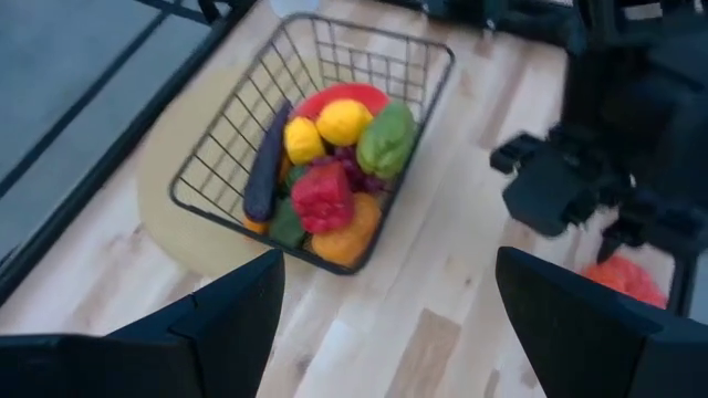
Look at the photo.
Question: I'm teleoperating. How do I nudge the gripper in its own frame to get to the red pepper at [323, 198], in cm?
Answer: left by 4.5, down by 6.5 and forward by 24.7

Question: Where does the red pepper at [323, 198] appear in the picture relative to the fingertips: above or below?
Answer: above

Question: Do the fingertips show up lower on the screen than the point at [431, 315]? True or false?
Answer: false

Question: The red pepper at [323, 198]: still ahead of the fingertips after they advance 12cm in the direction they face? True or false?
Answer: true

